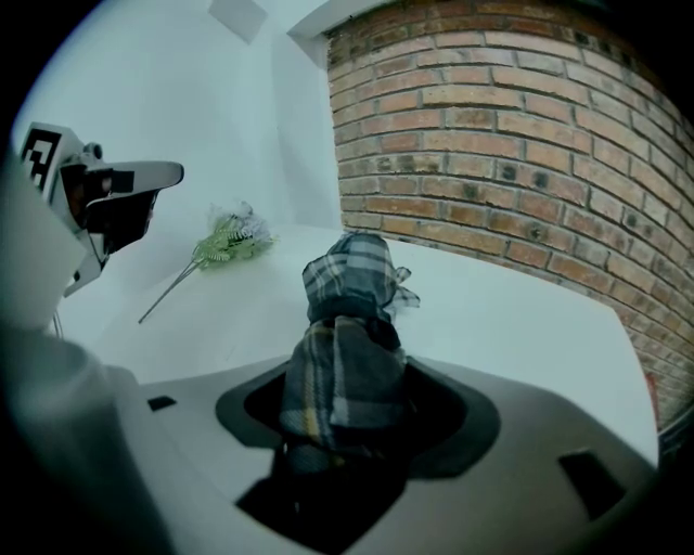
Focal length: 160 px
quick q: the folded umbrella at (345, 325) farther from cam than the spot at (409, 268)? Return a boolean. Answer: false
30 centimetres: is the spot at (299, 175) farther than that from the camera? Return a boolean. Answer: true
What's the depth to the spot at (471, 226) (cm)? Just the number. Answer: 35.4
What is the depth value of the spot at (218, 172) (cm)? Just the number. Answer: 36.6
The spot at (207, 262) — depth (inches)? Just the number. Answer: 9.9
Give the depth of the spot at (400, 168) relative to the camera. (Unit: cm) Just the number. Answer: 39.4
